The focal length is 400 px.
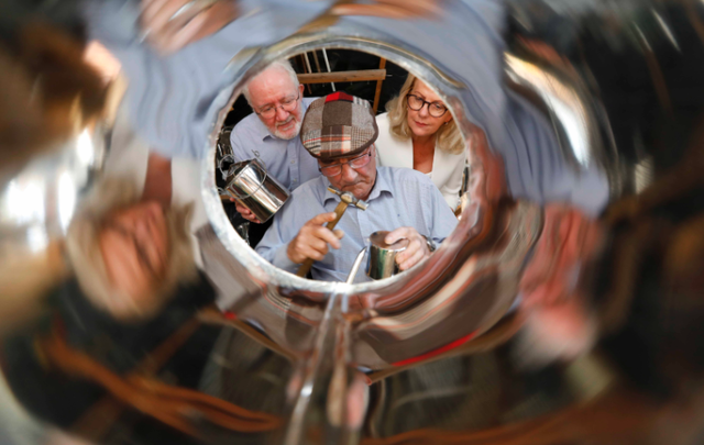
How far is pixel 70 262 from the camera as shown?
15.4 inches

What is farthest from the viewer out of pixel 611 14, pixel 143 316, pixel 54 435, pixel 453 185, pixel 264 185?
pixel 453 185

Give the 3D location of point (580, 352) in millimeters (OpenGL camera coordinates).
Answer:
(191, -109, -334)

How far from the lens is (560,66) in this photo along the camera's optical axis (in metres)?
0.39

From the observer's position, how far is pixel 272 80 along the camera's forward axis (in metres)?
1.06

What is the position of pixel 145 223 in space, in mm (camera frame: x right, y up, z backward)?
(-246, -1, -476)

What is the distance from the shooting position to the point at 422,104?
1090 millimetres

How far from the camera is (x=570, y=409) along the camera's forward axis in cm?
29

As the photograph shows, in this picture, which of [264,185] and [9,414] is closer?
[9,414]

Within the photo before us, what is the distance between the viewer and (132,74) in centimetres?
42

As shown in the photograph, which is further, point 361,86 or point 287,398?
point 361,86

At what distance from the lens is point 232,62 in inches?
20.1

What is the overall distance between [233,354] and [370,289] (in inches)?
10.3

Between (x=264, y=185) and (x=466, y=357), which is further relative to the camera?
(x=264, y=185)

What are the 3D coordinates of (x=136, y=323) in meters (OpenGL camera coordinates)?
(-0.22, -0.10, -0.40)

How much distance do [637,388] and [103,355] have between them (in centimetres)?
42

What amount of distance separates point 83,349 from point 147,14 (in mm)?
329

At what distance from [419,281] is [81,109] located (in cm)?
47

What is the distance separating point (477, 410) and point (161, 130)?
449 mm

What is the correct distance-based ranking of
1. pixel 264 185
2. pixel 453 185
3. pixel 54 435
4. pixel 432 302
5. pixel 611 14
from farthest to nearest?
pixel 453 185 > pixel 264 185 > pixel 432 302 > pixel 611 14 > pixel 54 435

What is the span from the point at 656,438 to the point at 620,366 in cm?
7

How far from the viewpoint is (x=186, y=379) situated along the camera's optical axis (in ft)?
1.19

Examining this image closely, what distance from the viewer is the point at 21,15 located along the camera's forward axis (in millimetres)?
334
